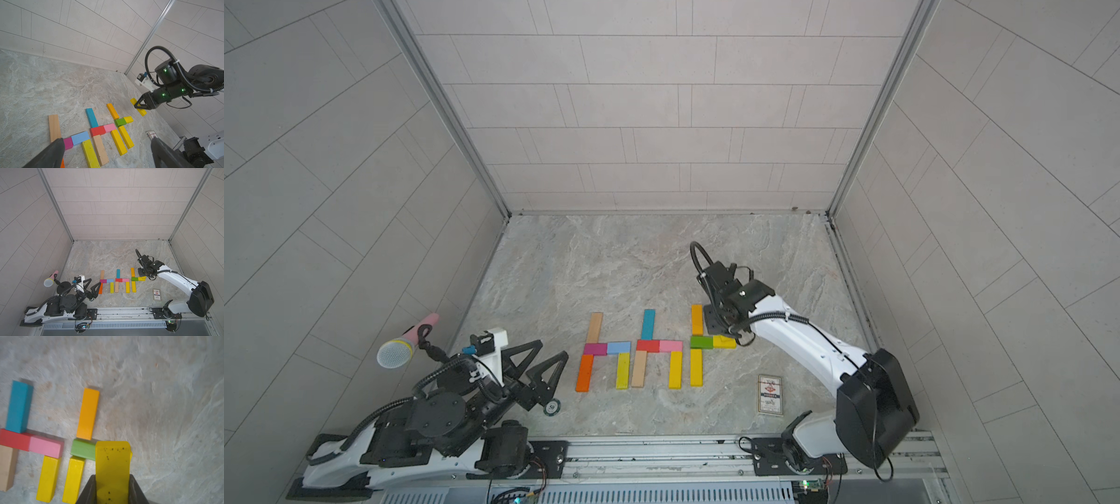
Between the surface at [135, 495] and the surface at [204, 351], which is nearer the lens? Use a full sentence. Looking at the surface at [204, 351] and the surface at [135, 495], the camera sits closer to the surface at [135, 495].
How much further away from here is the surface at [187, 389] than the long yellow block at [112, 459] (centimetres)? Use a full sentence. The difference in camera distance, the surface at [187, 389] minus the long yellow block at [112, 459], is 12.6cm.
What's the front-to-back distance from the surface at [112, 465] to the surface at [186, 389], relative to the camera (centimetres)? Use a full sentence. Taking the surface at [112, 465] as the reference, the surface at [186, 389] is farther away by 12.6cm.
How far does the camera sit from the surface at [65, 407] (centimetres)? Use a full sentence. The camera is separated from the surface at [65, 407] by 19.9cm.
Please estimate how far the long yellow block at [112, 459] lies from the surface at [204, 351]. (Unit: centimetres) Use a full sentence. A straight line from the long yellow block at [112, 459] to the surface at [204, 351] would be 27.8cm long.
What is the distance between the camera and the surface at [159, 354] (centimetres)? Use a full sentence. The camera's distance to the surface at [159, 354] comes out to 20.1cm.
Distance between the surface at [186, 389] and the surface at [187, 389] please
(Unit: centimetres) Use a full sentence. Taking depth into account, the surface at [186, 389] and the surface at [187, 389] are 0.4cm apart.
